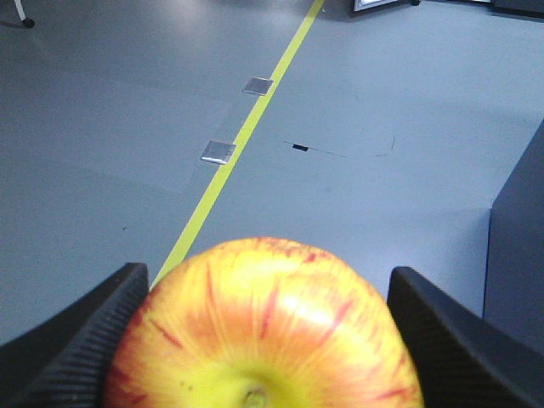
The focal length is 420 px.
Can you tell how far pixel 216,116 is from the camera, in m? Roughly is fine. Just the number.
1.86
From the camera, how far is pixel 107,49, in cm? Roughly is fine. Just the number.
224
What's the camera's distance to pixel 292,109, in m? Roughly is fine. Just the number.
1.85
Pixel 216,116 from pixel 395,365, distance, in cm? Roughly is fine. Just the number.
182
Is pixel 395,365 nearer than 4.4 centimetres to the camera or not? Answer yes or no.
No.
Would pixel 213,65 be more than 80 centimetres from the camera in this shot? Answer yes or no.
Yes.
